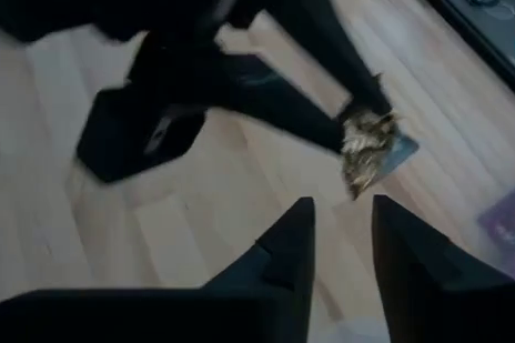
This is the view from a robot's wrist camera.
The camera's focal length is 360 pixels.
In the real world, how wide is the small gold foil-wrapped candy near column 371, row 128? 0.6 inches
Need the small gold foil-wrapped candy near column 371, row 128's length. 1.0 inches
